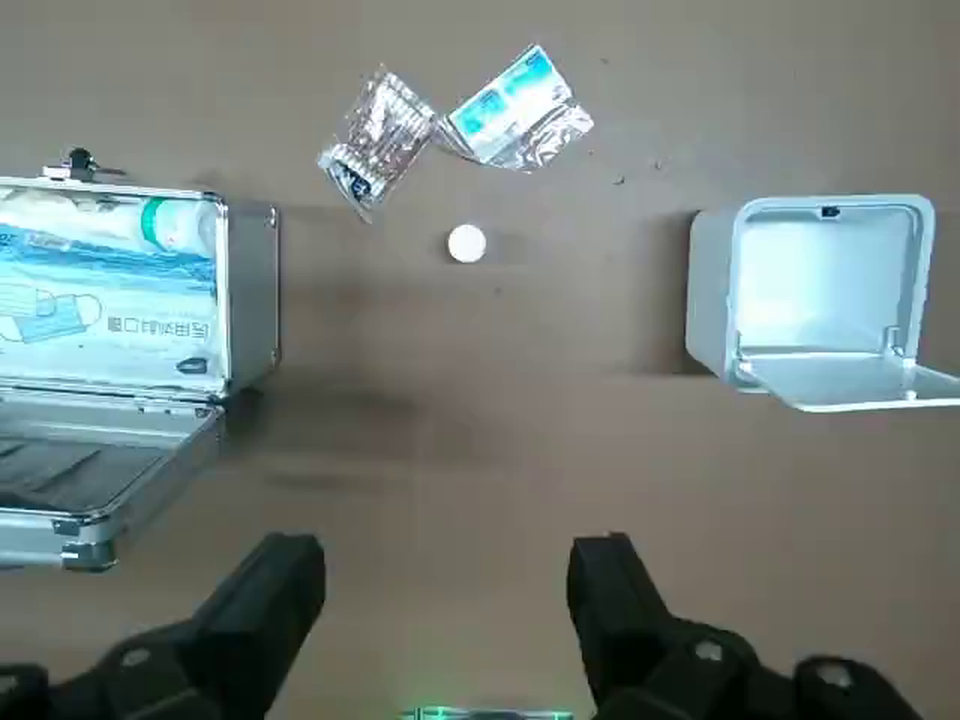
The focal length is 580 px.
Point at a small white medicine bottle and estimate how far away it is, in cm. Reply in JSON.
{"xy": [467, 245], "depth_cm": 53.2}
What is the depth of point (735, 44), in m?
0.50
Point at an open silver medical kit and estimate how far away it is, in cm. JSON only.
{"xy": [113, 300], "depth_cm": 44.5}
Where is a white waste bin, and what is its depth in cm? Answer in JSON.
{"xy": [818, 315], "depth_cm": 54.4}
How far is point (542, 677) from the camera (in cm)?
65.0
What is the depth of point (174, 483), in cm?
38.5
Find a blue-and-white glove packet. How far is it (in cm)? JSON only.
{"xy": [518, 113], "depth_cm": 51.6}
